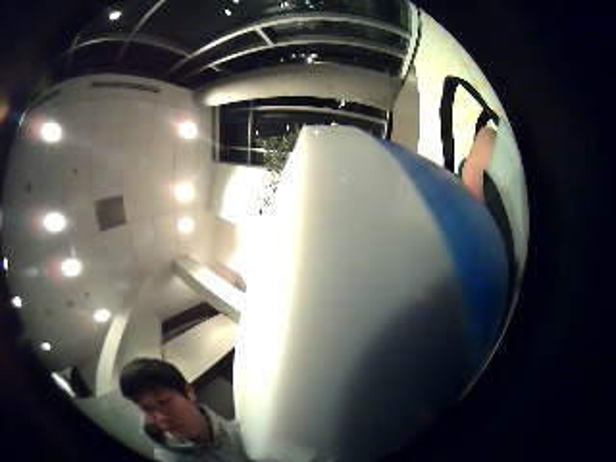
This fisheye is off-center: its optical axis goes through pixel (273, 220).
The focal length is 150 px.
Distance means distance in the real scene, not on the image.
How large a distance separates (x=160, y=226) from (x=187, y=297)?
8.212 feet

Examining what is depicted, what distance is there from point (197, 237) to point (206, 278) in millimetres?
1141

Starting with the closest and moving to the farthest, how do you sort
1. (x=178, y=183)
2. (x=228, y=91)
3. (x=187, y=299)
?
(x=228, y=91) < (x=178, y=183) < (x=187, y=299)

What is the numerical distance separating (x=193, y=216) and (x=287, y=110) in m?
3.259

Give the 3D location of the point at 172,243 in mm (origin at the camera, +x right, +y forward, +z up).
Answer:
(-2383, 3074, -541)

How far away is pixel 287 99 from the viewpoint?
100.15 inches

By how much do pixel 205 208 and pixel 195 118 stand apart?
2.188m

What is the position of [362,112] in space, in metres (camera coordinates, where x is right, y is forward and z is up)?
(1.651, 2.086, 2.002)

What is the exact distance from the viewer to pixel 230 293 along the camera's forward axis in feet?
9.721

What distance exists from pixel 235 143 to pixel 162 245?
2974 mm

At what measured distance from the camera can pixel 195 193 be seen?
128.26 inches

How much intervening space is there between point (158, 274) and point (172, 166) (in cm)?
253.4

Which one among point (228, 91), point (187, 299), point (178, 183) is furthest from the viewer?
point (187, 299)

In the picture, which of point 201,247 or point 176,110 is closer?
point 176,110

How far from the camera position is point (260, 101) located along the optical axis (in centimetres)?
275.0

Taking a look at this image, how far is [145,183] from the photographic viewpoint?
2204 mm

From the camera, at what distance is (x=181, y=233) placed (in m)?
3.251

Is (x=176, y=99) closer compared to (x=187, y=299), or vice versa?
(x=176, y=99)

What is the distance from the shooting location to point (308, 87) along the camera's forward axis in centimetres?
157.1

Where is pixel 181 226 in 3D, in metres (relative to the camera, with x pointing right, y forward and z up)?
(-2.168, 3.193, -0.131)

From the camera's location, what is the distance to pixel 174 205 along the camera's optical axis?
2.883 m

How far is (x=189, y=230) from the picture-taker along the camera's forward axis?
3.412 m

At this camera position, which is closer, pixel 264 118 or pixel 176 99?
pixel 176 99
